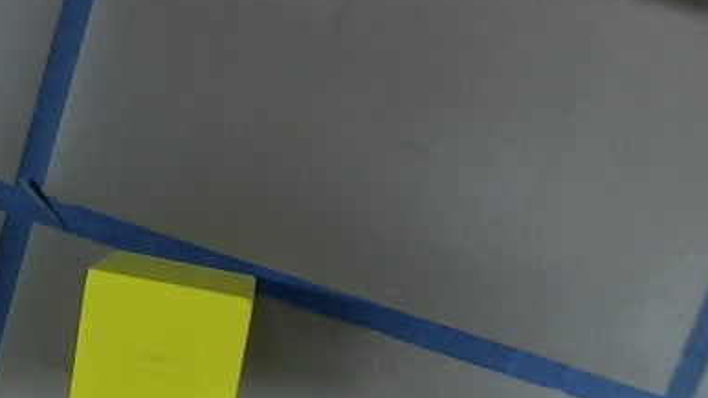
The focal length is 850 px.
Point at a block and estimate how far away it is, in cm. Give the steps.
Position in the image: (164, 323)
Endpoints: (80, 337), (241, 365)
Span in the image = √((241 − 80)² + (365 − 337)²) = 163 px
Real span ≈ 4.6 cm
Depth = focal length × real span ÷ span in the image = 850 × 4.6 ÷ 163 = 24.0 cm
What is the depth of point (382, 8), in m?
0.273
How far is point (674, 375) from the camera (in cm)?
28.9
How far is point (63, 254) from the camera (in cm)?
29.0
